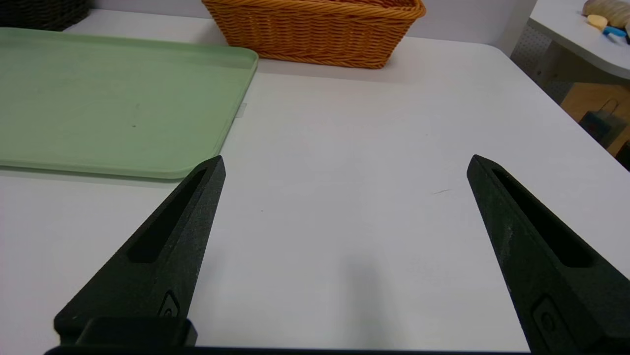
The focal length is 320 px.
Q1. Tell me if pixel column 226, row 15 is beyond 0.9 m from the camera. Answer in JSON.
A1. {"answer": false}

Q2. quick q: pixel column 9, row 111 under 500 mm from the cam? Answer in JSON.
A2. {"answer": true}

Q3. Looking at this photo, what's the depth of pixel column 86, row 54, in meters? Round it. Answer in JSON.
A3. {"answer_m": 0.42}

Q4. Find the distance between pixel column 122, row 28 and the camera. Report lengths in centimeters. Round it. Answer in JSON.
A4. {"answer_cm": 51}

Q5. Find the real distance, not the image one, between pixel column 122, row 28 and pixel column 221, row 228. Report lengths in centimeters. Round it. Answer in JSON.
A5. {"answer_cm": 46}

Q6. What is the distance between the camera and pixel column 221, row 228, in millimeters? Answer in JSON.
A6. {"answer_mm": 230}

